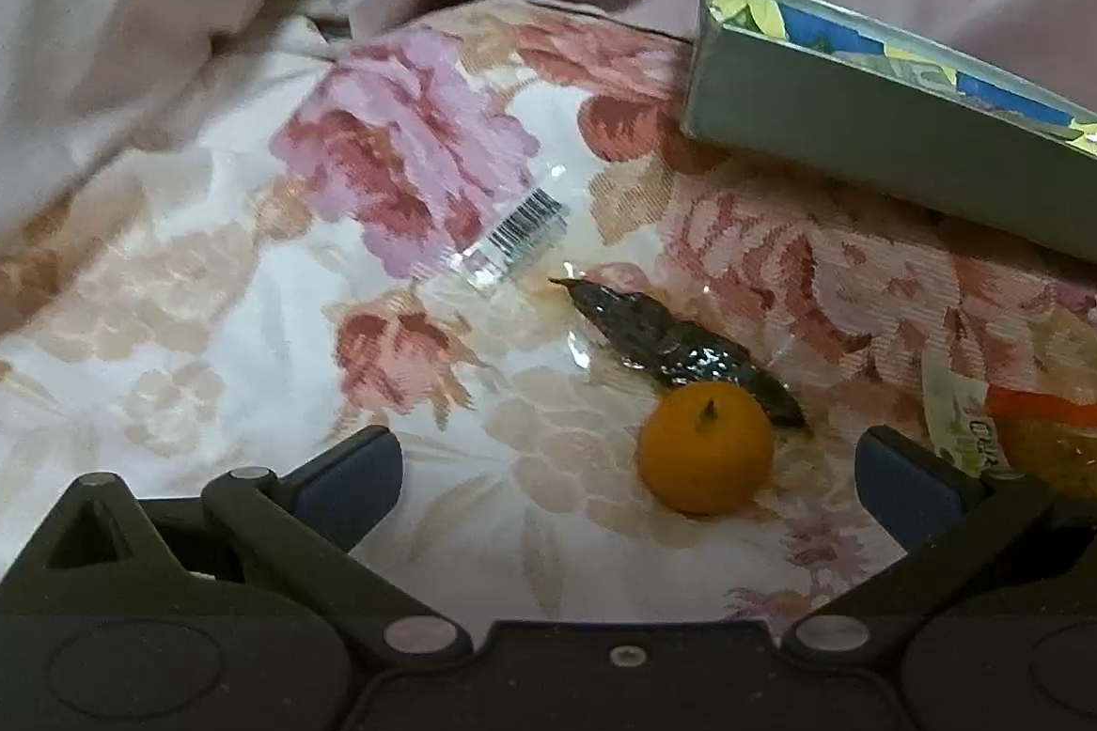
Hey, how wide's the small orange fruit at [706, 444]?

3.5 cm

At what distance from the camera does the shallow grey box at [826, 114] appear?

19.5 cm

